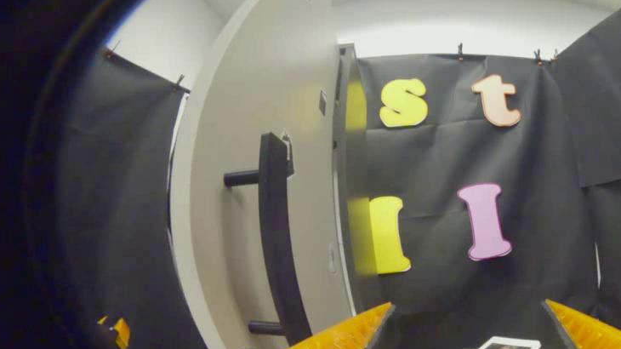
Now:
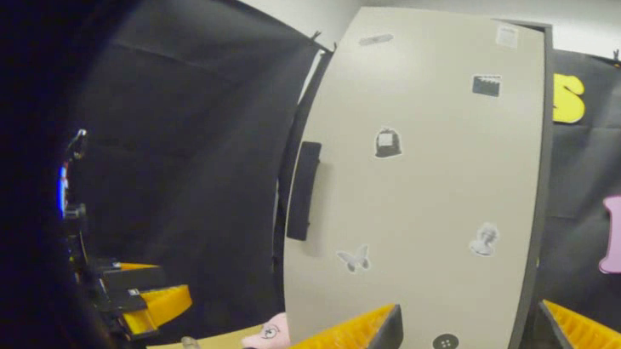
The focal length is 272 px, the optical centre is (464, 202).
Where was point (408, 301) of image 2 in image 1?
out of view
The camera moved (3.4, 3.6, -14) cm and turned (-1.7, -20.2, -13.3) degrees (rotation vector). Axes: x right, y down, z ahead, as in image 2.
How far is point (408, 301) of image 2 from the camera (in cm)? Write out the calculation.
Same point in image 1: out of view, so can't triangulate
Depth by eye ≈ 33.6 cm
